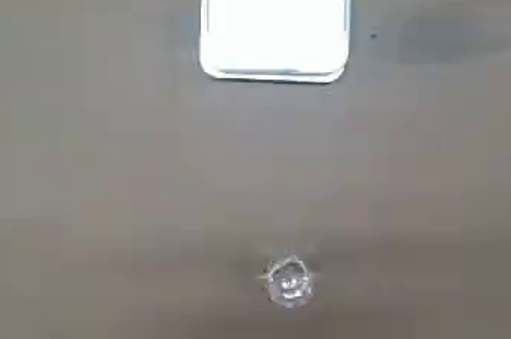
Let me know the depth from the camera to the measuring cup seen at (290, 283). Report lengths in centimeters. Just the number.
63.8
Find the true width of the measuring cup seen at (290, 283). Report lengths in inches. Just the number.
2.1
